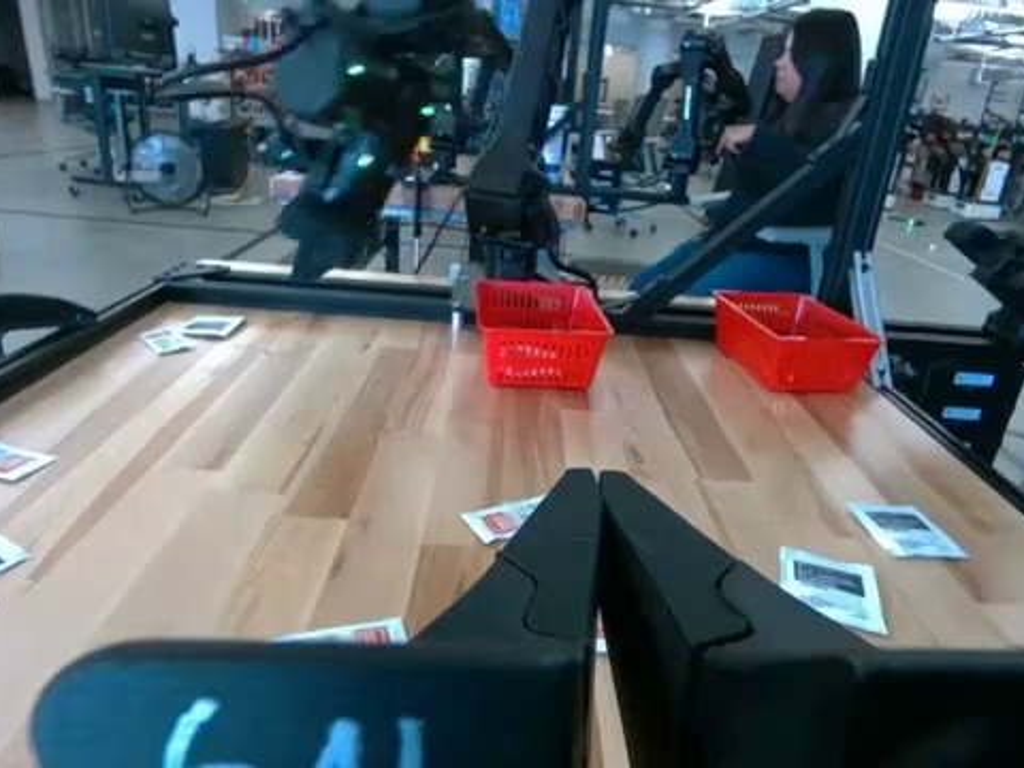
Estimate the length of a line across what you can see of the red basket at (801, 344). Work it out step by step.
True size ≈ 15.5 cm
Opposite edges: (720, 342), (880, 342)
Size in pixels = 880 − 720 = 160 px
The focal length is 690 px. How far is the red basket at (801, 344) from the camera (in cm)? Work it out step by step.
Depth = focal length × true size / size in pixels = 690 × 15.5 / 160 = 66.8 cm
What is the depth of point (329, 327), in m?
0.724
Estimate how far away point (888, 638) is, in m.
0.348
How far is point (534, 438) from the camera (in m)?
0.526
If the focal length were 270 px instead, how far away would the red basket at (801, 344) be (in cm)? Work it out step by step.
Depth = focal length × true size / size in pixels = 270 × 15.5 / 160 = 26.2 cm
